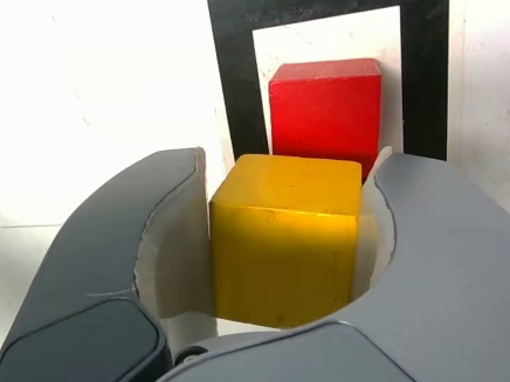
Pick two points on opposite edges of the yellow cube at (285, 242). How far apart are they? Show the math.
Actual size ≈ 3.8 cm
Edge pixels: (211, 237), (354, 247)
Apparent size = √((354 - 211)² + (247 - 237)²) = 143 px
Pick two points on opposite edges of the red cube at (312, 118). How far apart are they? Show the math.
Actual size ≈ 3.8 cm
Edge pixels: (271, 118), (379, 118)
Apparent size = 379 - 271 = 108 px
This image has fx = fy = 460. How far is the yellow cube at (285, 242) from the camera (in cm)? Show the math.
Distance = focal length · actual size / apparent size = 460 · 3.8 / 143 = 12.2 cm
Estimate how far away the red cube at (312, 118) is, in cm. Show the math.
Distance = focal length · actual size / apparent size = 460 · 3.8 / 108 = 16.2 cm
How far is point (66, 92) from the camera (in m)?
0.239
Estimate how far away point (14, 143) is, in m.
0.261
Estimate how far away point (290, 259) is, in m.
0.124
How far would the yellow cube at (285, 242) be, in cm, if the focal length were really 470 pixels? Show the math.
Distance = focal length · actual size / apparent size = 470 · 3.8 / 143 = 12.5 cm
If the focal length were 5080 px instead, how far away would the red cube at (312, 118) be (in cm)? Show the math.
Distance = focal length · actual size / apparent size = 5080 · 3.8 / 108 = 178.7 cm
